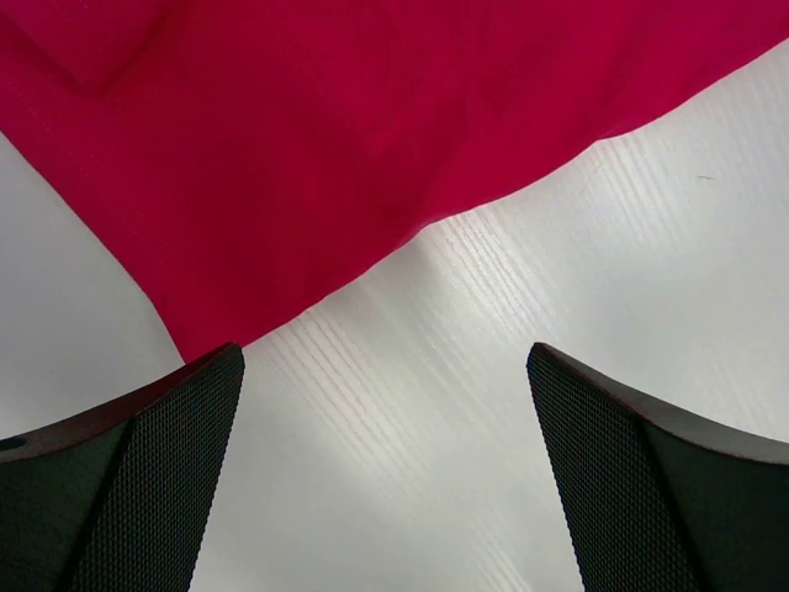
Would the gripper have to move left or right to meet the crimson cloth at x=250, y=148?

left

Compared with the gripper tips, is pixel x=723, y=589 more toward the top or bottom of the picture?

Bottom.

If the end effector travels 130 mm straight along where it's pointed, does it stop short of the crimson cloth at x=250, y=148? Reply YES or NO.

NO.

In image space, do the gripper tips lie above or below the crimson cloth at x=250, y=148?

Below.

